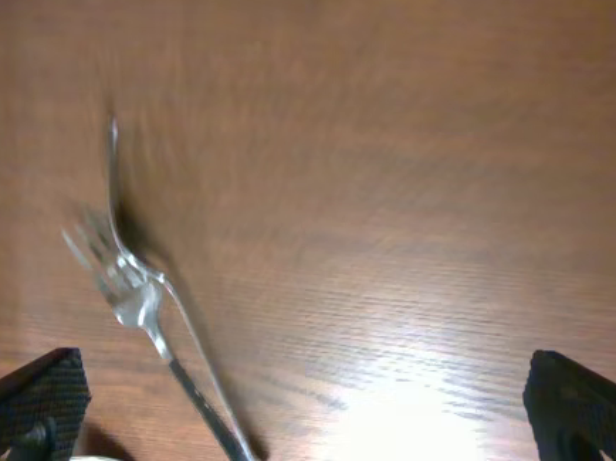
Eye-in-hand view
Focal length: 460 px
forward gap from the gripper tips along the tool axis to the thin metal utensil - 0.112 metres
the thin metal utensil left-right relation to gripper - left
